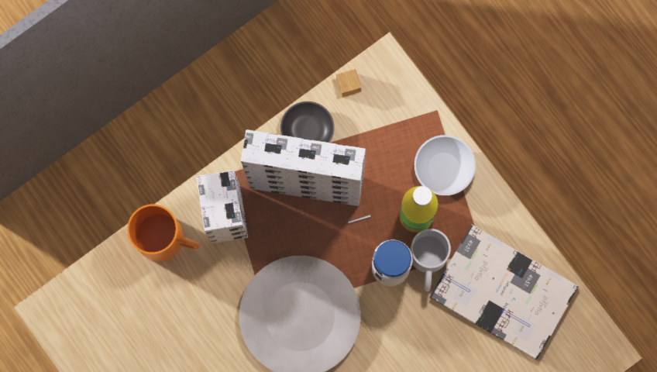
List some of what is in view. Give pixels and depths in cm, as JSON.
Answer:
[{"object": "bottle", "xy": [418, 208], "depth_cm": 275.6}, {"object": "box", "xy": [221, 207], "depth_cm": 277.7}]

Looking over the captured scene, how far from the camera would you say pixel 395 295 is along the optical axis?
9.582 ft

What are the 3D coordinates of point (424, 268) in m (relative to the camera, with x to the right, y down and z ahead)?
(0.165, 0.141, 2.869)

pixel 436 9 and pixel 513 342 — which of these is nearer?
pixel 513 342

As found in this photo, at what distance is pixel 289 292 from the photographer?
2918 mm

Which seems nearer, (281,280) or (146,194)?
(281,280)

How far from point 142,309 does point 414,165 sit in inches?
21.07

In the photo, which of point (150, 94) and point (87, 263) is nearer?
point (87, 263)

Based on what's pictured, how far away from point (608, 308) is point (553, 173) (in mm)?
315

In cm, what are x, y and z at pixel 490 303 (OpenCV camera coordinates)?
(27.9, 20.3, 289.9)

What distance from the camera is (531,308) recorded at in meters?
2.897

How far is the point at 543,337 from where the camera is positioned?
288.9 centimetres

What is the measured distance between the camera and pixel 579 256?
11.906ft

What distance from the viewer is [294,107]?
2.954 meters

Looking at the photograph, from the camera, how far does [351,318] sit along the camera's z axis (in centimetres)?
290.0

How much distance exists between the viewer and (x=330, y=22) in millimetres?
3716

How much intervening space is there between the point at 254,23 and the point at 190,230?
89.3 cm

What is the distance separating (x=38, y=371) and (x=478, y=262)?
3.780 ft
